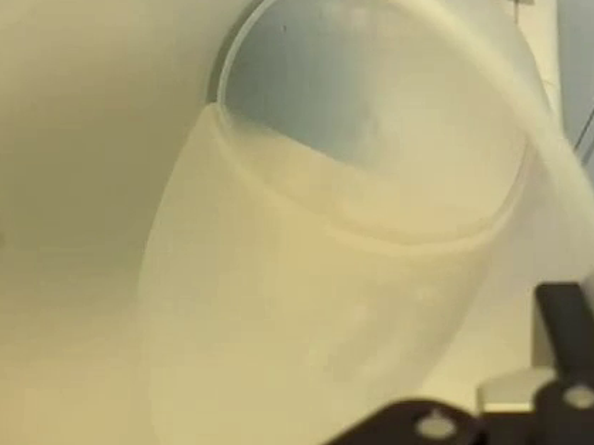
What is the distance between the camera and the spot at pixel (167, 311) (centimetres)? 23
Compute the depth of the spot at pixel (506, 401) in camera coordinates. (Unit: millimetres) 133
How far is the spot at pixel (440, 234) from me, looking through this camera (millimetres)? 217
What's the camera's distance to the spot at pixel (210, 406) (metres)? 0.23
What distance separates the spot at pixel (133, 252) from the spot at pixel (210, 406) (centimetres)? 4
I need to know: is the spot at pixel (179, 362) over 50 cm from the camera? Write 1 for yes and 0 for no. 0
